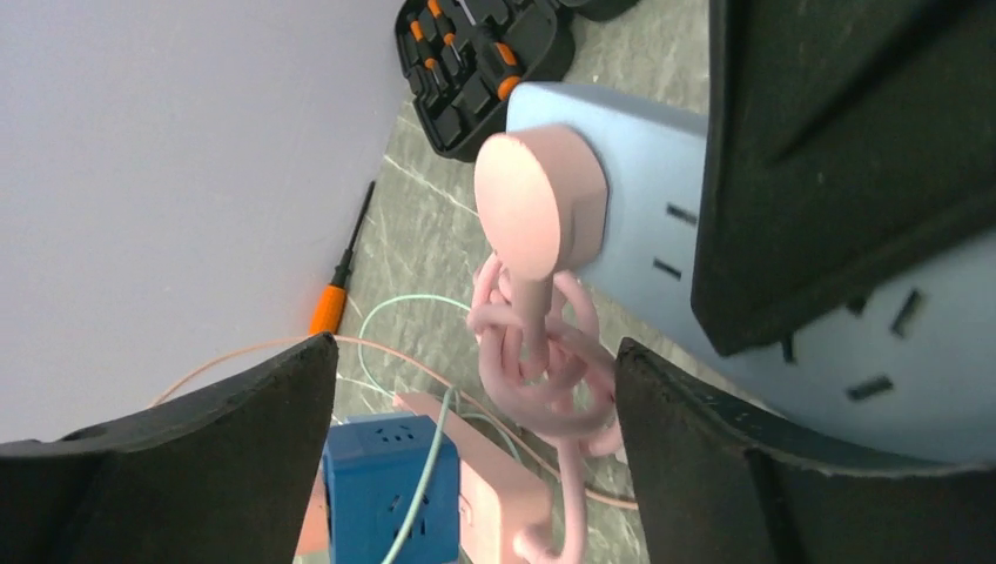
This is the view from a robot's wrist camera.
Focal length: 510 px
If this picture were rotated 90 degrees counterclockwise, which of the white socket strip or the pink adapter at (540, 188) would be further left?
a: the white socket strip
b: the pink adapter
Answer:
b
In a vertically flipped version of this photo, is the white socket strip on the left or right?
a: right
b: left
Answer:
a
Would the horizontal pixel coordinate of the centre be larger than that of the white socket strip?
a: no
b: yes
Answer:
a
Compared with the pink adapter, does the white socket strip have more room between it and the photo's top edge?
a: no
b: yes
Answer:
b
